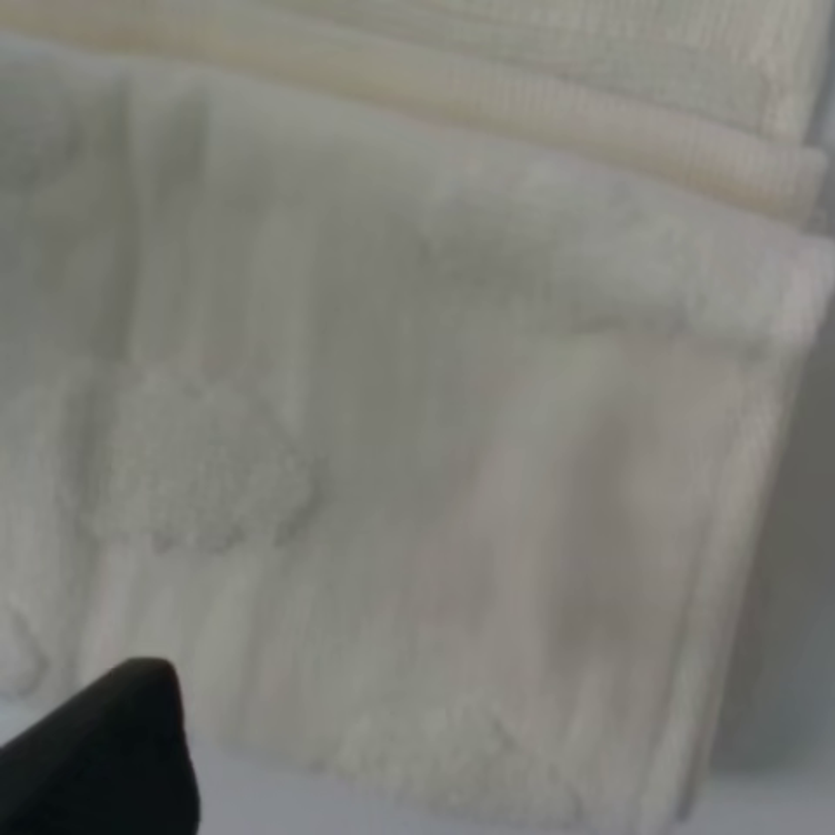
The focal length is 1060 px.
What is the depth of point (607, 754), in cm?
17.5
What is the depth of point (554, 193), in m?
0.160
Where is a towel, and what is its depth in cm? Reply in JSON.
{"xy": [392, 416], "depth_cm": 17.7}
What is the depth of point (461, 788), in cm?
17.9
